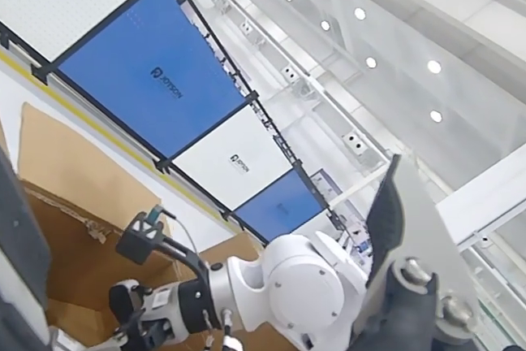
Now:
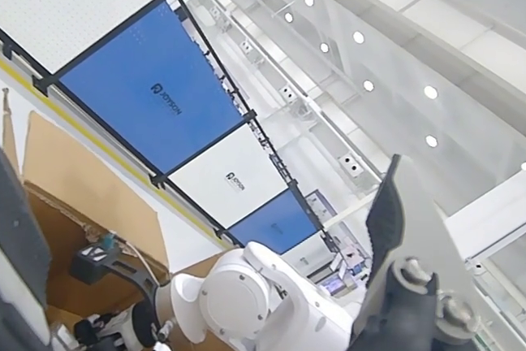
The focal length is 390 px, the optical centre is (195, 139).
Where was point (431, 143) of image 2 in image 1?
[435, 118]
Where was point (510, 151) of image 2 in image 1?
[516, 123]
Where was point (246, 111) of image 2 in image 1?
[248, 93]
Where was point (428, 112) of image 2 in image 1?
[431, 87]
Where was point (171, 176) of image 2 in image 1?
[175, 160]
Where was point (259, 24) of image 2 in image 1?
[258, 4]
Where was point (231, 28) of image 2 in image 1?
[230, 9]
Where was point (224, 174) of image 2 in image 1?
[228, 156]
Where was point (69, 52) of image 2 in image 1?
[66, 39]
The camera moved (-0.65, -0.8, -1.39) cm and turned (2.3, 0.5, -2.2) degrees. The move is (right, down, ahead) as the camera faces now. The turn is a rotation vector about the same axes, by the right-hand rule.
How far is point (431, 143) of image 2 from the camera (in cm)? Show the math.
Same point in image 1: (435, 118)
Lens distortion: small
Corrected for the turn = (435, 118) rotated by (-2.3, -0.5, 2.2) degrees = (430, 143)
Shift in x = 430 - 431 = -1 px, too small to triangulate
Depth by eye ~ 929.3 cm
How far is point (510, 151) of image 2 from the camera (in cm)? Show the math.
Same point in image 1: (516, 123)
Lens distortion: too large to triangulate
Depth by eye ~ 791.5 cm
